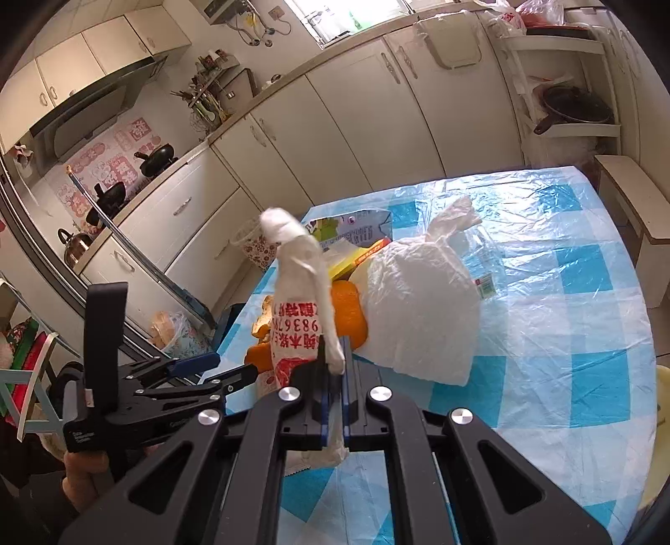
Operator: The surface at (364,325) is how far from the camera?
Robot: approx. 20 cm
Operator: Give me the depth of the bag located at (418,301).
Robot: approx. 17 cm
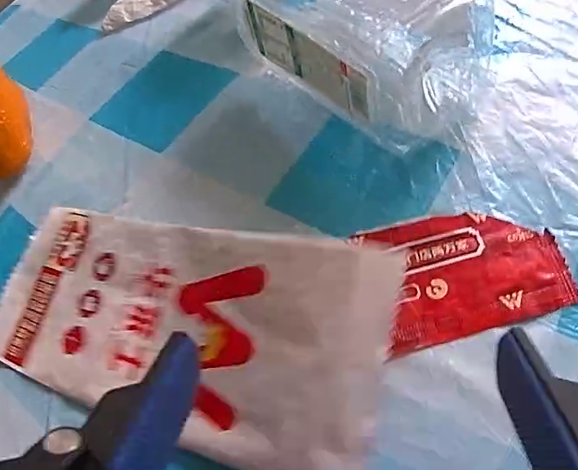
Operator: The red wrapper located at (479,279) is how far from the camera?
Robot: approx. 15 cm
Operator: Give me the depth of the white printed paper bag located at (203,310).
Robot: approx. 15 cm
